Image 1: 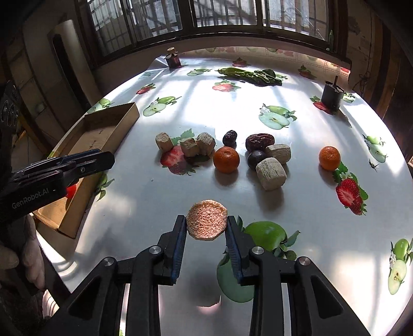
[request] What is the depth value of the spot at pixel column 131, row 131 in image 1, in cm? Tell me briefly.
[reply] 29.3 cm.
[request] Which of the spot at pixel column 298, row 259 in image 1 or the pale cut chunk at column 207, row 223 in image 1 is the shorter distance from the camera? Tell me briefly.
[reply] The spot at pixel column 298, row 259 in image 1 is in front.
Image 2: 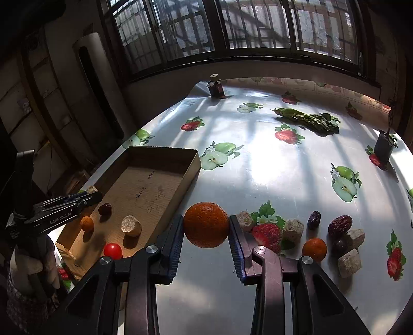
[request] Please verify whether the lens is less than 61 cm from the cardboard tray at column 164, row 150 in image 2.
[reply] yes
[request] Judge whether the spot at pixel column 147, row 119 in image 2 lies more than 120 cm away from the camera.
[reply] yes
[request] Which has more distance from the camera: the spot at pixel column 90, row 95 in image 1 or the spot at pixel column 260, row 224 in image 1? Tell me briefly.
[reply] Probably the spot at pixel column 90, row 95 in image 1.
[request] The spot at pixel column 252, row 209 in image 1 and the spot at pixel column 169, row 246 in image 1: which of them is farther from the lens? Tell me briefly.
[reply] The spot at pixel column 252, row 209 in image 1 is further away.
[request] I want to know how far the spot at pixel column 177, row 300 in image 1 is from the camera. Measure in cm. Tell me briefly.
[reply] It's 12.2 cm away.
